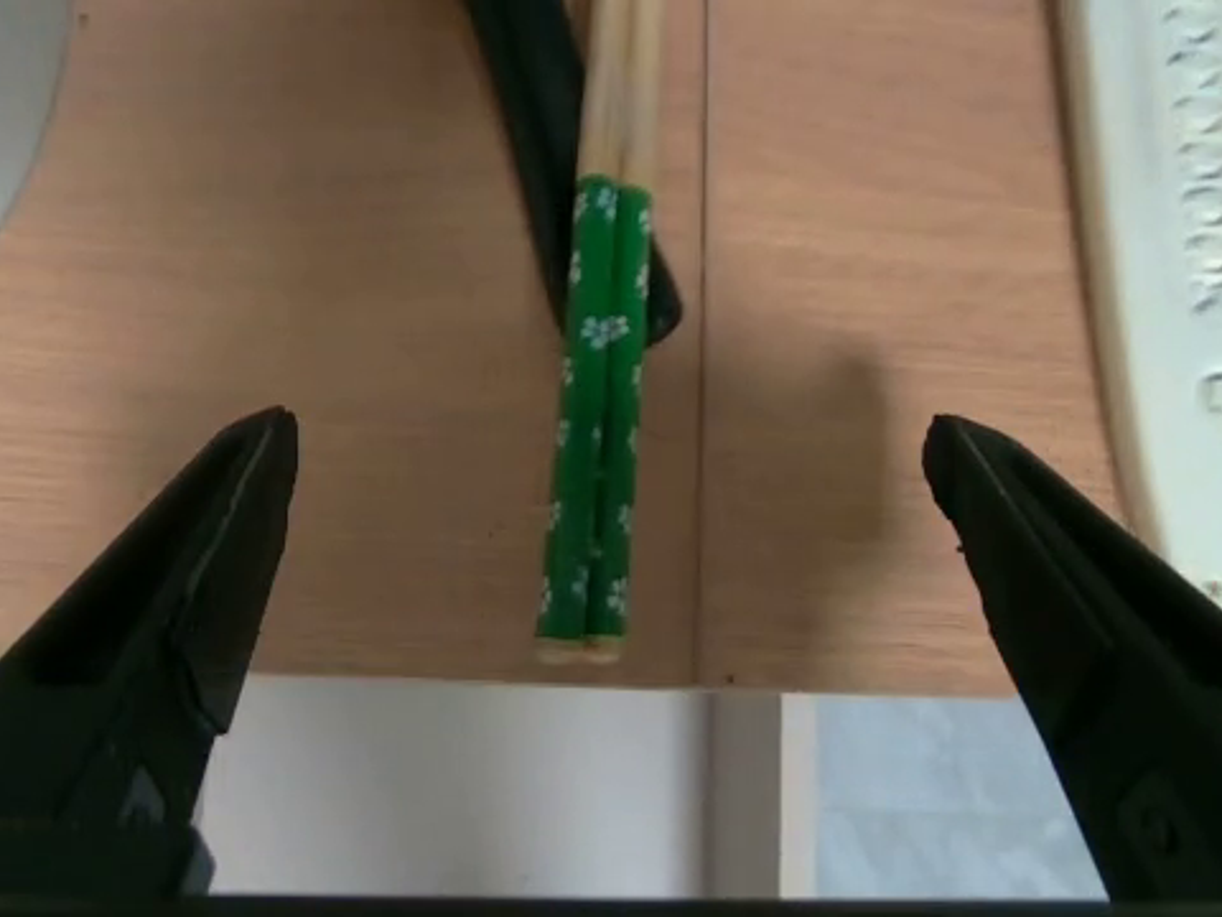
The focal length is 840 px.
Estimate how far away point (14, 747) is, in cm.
7.5
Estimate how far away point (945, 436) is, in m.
0.130
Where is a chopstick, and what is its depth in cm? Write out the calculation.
Location: (591, 487)
Edges: (568, 328), (642, 333)
Apparent size = sqrt((642 - 568)**2 + (333 - 328)**2) = 74 px
Actual size ~ 1.3 cm
Depth = focal length * actual size / apparent size = 840 * 1.3 / 74 = 14.8 cm
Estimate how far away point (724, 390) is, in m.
0.155
